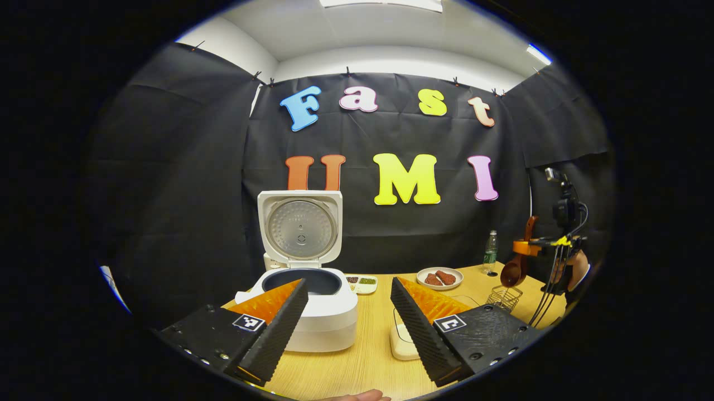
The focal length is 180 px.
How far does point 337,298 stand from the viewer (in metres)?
0.258

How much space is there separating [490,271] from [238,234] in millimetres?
1279

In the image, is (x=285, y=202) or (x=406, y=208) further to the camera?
(x=406, y=208)

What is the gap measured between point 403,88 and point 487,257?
47.32 inches

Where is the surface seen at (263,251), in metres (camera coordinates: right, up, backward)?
(-0.532, -0.310, -0.866)

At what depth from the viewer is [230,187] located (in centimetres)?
75.9

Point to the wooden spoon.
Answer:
(515, 268)

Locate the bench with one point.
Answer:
[357, 362]

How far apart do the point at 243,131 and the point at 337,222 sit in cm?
89.0

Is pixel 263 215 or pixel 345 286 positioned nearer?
pixel 345 286

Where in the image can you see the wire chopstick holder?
(503, 297)

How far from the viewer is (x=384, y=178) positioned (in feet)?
2.991

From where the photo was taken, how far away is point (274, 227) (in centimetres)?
44.6

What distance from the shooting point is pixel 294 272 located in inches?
17.84

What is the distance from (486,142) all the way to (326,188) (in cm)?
106.0

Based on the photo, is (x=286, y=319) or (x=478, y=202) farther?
(x=478, y=202)

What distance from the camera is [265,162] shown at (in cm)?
89.2

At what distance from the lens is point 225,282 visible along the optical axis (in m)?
0.634

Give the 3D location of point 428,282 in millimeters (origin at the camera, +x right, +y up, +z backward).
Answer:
(287, -368, -615)

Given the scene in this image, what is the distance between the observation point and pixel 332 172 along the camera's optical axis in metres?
0.917

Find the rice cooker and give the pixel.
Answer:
[310,301]
